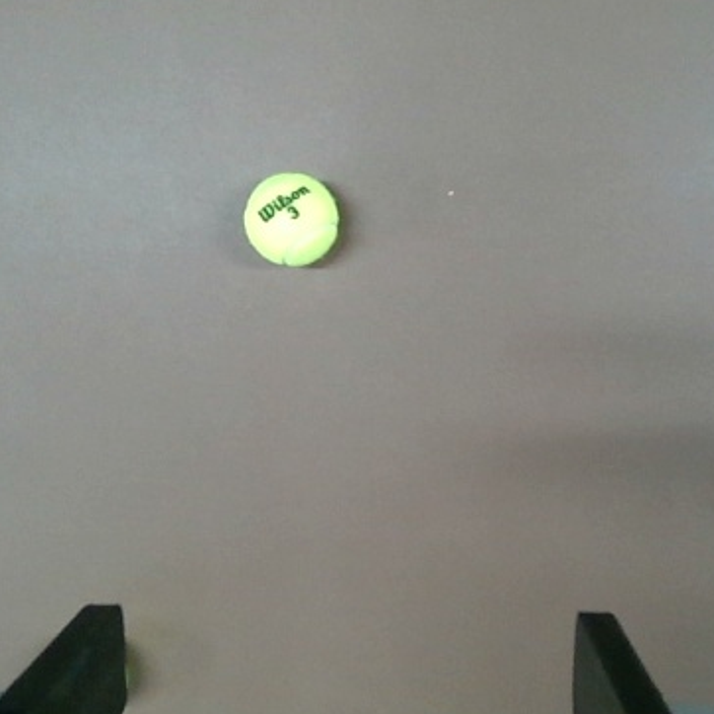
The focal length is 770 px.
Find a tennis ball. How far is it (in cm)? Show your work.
Position in the image: (294, 214)
Edges: (245, 219), (338, 219)
Apparent size = 338 - 245 = 93 px
Physical size ~ 6.7 cm
Distance = focal length * physical size / apparent size = 770 * 6.7 / 93 = 55.5 cm
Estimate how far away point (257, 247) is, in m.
0.563
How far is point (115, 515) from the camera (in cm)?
64.0
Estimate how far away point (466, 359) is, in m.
0.615
